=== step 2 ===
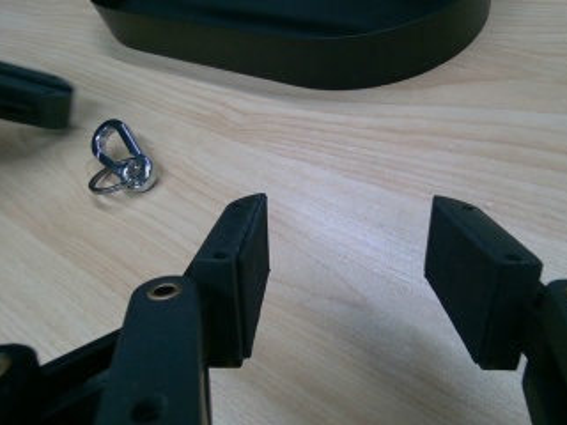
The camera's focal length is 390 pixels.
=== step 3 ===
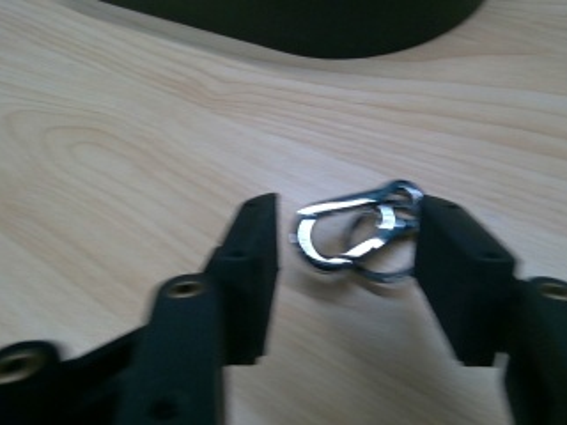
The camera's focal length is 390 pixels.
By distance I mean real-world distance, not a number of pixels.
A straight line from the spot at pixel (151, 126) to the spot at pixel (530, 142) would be 16.0 centimeters long.
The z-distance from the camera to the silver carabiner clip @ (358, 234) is 12.5 centimeters.
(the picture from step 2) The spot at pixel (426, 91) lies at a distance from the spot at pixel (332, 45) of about 5.1 centimeters.
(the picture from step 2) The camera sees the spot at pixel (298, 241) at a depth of 15.5 centimeters.
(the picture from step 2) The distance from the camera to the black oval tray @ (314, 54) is 18.9 centimeters.
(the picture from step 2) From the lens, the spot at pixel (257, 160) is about 18.7 centimeters away.
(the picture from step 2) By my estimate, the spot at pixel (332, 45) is 18.1 centimeters from the camera.
